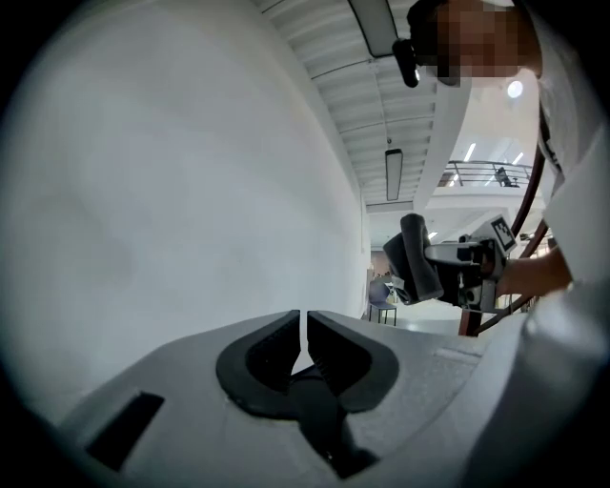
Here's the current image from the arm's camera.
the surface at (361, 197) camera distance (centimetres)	269
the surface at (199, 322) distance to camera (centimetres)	27
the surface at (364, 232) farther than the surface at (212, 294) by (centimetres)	252
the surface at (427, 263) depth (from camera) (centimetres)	17
